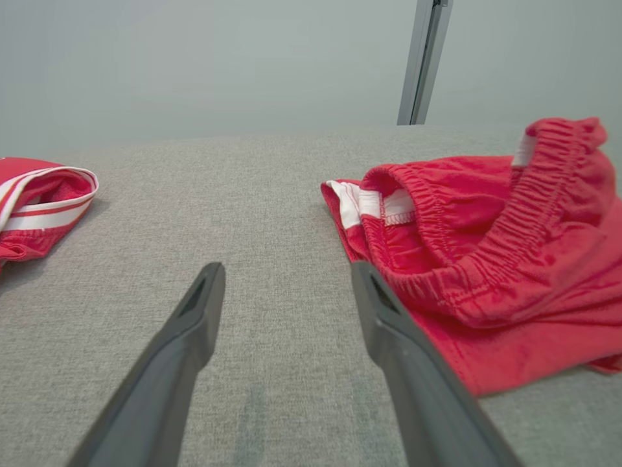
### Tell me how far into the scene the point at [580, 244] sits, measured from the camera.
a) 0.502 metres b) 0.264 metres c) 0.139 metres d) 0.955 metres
c) 0.139 metres

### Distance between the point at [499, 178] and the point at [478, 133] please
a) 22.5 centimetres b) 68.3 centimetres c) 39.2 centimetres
a) 22.5 centimetres

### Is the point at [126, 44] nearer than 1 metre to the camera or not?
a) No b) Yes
b) Yes

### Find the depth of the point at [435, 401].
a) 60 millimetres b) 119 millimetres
a) 60 millimetres

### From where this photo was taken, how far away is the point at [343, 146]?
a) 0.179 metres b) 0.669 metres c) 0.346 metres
c) 0.346 metres

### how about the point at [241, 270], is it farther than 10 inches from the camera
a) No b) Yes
a) No

